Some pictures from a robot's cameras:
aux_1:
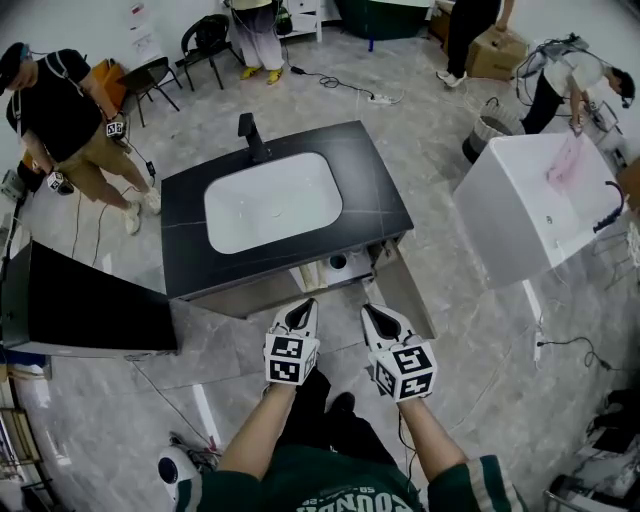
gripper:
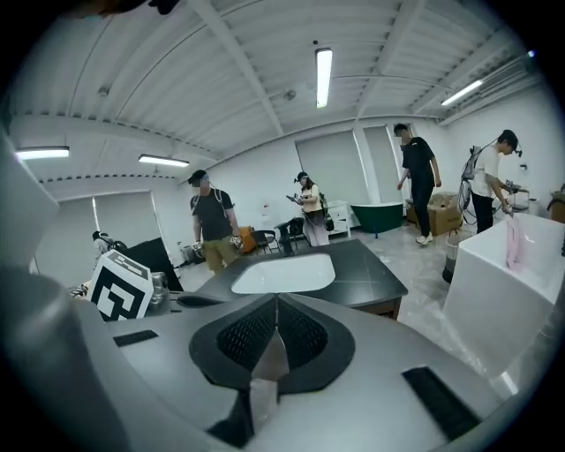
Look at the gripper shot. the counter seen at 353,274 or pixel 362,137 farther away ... pixel 362,137
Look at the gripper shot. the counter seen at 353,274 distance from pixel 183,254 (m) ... 4.87
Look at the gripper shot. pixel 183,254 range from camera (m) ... 3.77
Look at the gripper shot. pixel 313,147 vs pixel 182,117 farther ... pixel 313,147
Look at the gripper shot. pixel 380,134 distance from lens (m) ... 2.64
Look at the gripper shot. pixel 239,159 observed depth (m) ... 3.33
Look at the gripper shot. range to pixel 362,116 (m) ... 2.41
